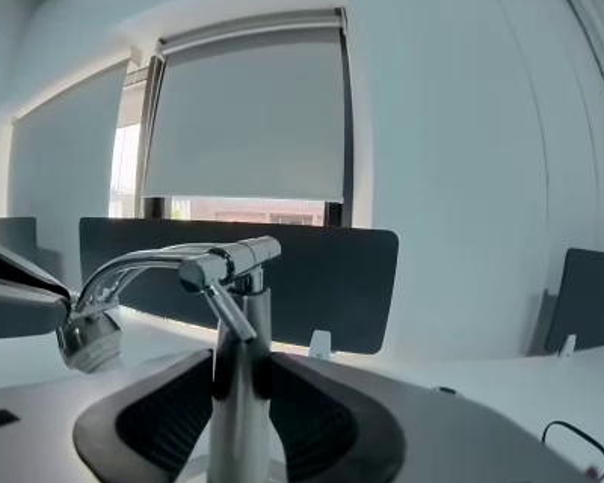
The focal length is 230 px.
upright post position in the image: x=249, y=314
range to point x=379, y=323: 42.2 cm
